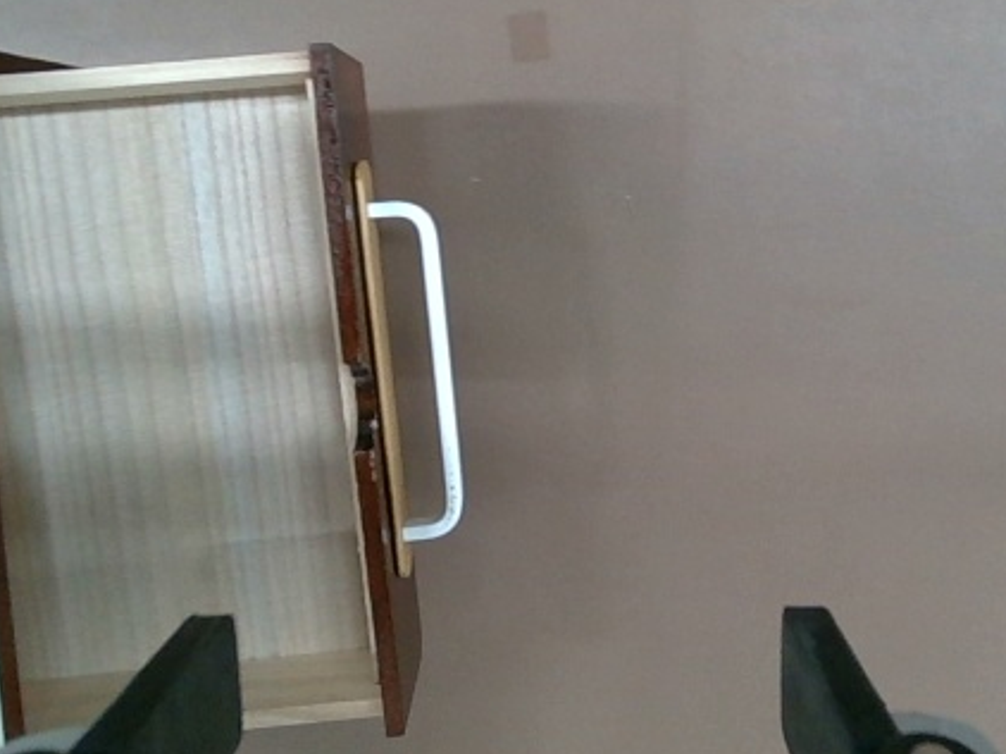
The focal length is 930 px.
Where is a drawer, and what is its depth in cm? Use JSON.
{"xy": [165, 242], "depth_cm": 44.9}
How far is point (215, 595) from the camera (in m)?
0.47
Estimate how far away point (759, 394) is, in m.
0.59
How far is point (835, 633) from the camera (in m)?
0.14
